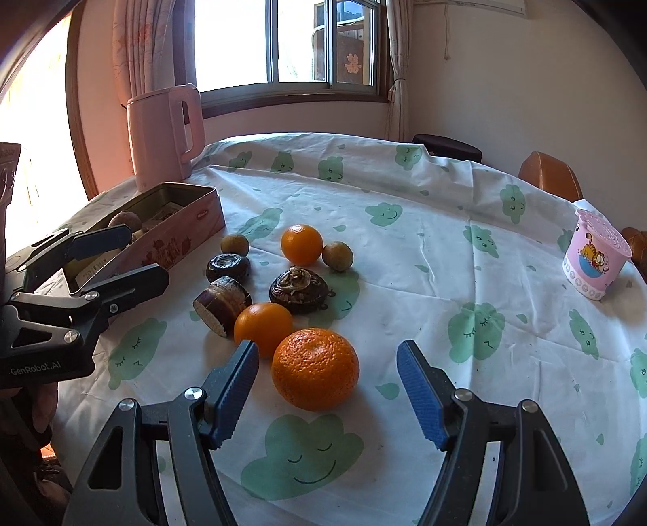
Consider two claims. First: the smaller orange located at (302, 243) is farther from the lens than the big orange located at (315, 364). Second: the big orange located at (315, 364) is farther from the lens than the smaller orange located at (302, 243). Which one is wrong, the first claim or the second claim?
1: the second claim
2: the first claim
1: the second claim

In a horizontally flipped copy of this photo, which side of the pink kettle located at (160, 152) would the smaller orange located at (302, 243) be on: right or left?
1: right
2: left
2: left

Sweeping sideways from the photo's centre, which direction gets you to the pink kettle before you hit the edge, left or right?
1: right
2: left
2: left

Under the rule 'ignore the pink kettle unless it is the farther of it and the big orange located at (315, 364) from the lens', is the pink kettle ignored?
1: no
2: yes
1: no

